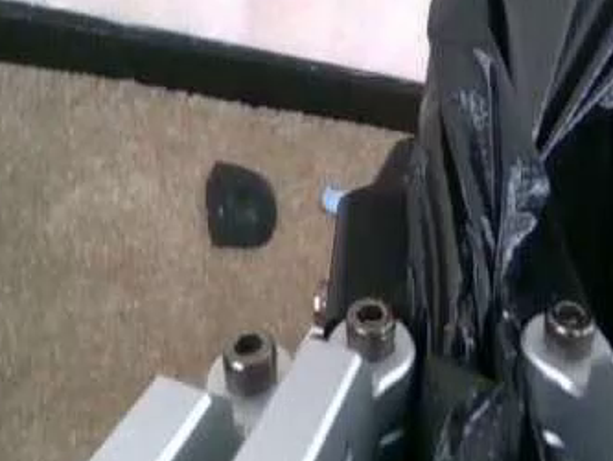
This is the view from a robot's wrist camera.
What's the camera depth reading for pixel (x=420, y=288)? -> 4.1 inches
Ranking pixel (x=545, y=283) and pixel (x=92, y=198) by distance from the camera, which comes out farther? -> Pixel (x=92, y=198)
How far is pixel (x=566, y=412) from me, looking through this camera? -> 3.3 inches
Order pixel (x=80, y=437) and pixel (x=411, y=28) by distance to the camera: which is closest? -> Pixel (x=80, y=437)
